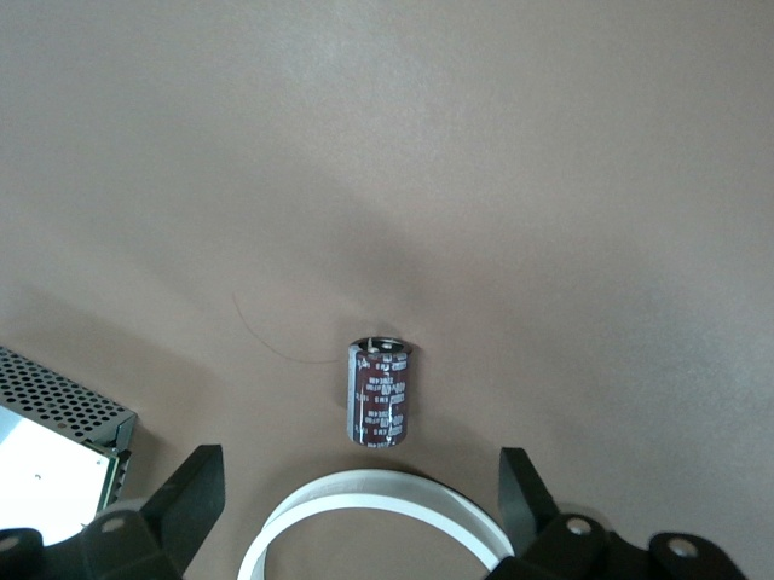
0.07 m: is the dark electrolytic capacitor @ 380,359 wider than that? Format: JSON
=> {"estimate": false}
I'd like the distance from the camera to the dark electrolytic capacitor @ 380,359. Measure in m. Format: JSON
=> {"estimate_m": 0.210}
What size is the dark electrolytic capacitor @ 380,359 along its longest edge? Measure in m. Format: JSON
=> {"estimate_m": 0.052}
